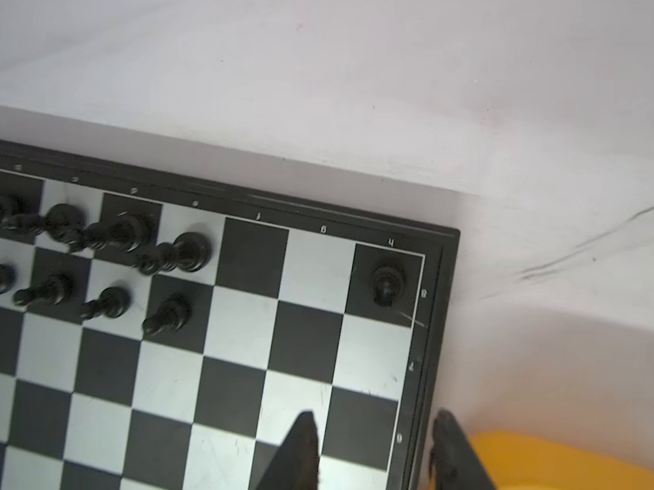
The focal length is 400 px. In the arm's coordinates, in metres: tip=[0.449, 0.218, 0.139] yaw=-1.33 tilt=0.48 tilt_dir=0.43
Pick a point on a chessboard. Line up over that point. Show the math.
Chessboard: at (128, 313)
Spot straight below the gripper: (388, 314)
Gap right in the picture ≈ -0.143 m
Gap up in the picture ≈ -0.003 m
Picture right, in the arm's axes = (cos(yaw), sin(yaw)) = (cos(-1.33), sin(-1.33)) = (0.238, -0.971)
Picture up, in the arm's axes = (-sin(yaw), cos(yaw)) = (0.971, 0.238)
Move = gap right × picture right + gap up × picture up = -0.143 × (0.238, -0.971) + (-0.003) × (0.971, 0.238) = (-0.037, 0.138) m
New position = tip + move = (0.449, 0.218) + (-0.037, 0.138) = (0.412, 0.356) m
Distance to move = √((-0.037)² + 0.138²) = 0.143 m
Lined up already (within 0.02 m)? 0.143 ≥ 0.02, so no
